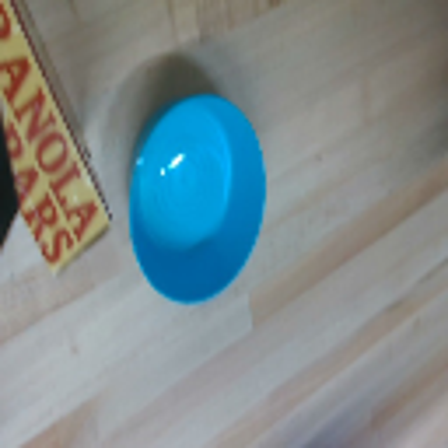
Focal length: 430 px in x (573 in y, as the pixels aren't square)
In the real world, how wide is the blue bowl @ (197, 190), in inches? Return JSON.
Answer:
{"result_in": 4.4}
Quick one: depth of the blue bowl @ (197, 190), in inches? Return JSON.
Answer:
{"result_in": 15.0}
